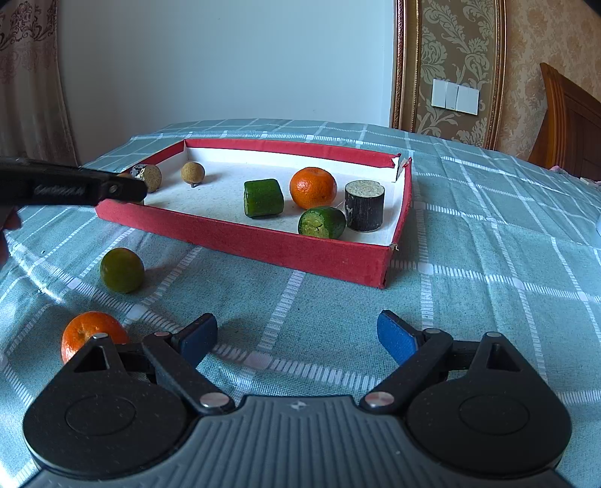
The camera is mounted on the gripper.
Going straight from the orange at x=80, y=332 to the black cylinder at x=364, y=205 covers 21.6 centimeters.
The orange at x=80, y=332 is at a depth of 11.2 centimeters.
Going straight from the checked worktop at x=469, y=262 to the brown fruit at x=192, y=173 covers 30.0 centimeters.
Looking at the green fruit at x=121, y=270 and the checked worktop at x=469, y=262, the camera sits closer to the green fruit.
